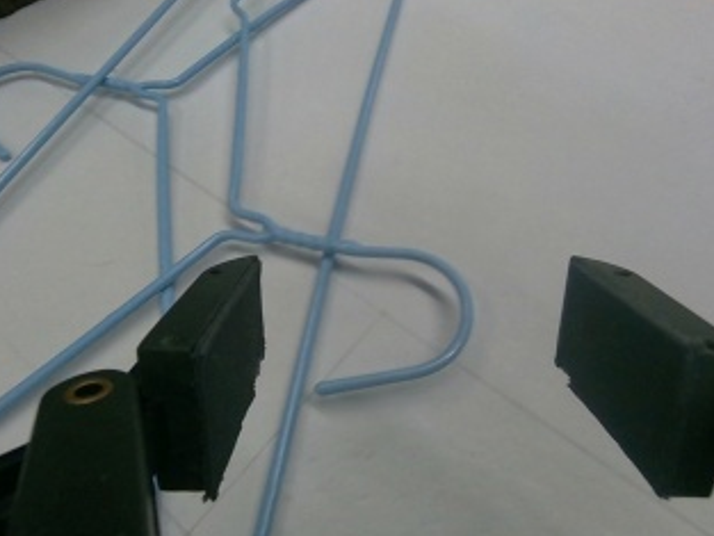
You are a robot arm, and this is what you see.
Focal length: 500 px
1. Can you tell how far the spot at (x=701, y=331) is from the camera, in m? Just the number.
0.071
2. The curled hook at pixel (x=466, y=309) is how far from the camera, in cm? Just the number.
17.0
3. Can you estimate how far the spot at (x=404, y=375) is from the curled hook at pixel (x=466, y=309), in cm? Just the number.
3.1
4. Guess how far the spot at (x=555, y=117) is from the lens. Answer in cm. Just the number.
23.7
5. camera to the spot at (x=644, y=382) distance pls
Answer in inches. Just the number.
3.0
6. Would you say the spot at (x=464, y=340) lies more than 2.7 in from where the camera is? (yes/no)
yes
